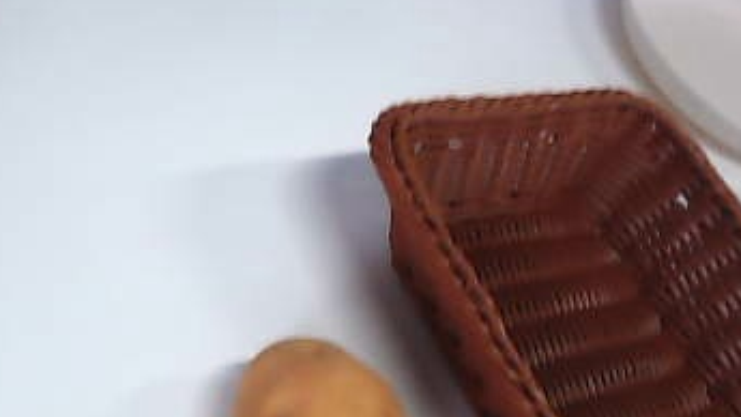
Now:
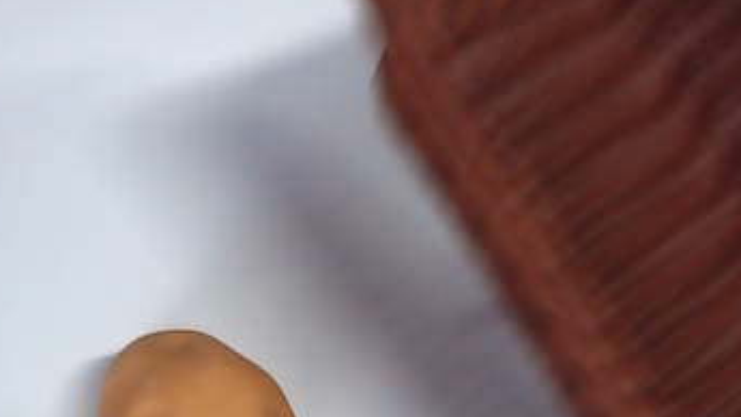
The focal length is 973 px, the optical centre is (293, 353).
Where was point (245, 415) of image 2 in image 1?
[368, 414]
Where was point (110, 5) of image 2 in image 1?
[261, 64]
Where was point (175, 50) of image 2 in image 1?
[315, 107]
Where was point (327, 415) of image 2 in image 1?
out of view
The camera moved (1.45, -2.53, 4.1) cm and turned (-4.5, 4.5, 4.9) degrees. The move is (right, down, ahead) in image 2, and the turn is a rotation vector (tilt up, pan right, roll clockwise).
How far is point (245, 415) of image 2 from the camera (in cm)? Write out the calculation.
Same point in image 1: (368, 414)
Lens distortion: small
With the camera's turn undone = (368, 414) rotated by (4.5, -4.5, -4.9) degrees = (293, 334)
Disparity in y = 334 − 415 = -81 px
Pixels from centre = 334 − 353 = -19 px
Depth = (focal length × move down − pixels from centre × move ahead) / disparity = (973 × (-2.53) − (-19) × 4.1) / (-81) = (-2461.69 − (-77.9)) / (-81) = -2383.79 / (-81) = 29.4 cm
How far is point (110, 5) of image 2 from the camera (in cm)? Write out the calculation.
Same point in image 1: (261, 64)
Lens distortion: small
With the camera's turn undone = (261, 64) rotated by (4.5, -4.5, -4.9) degrees = (153, -16)
Disparity in x = 153 − 110 = 43 px
Pixels from centre = 153 − 293 = -140 px
Depth = (focal length × move right − pixels from centre × move ahead) / disparity = (973 × 1.45 − (-140) × 4.1) / 43 = (1410.85 − (-574)) / 43 = 1984.85 / 43 = 46.2 cm
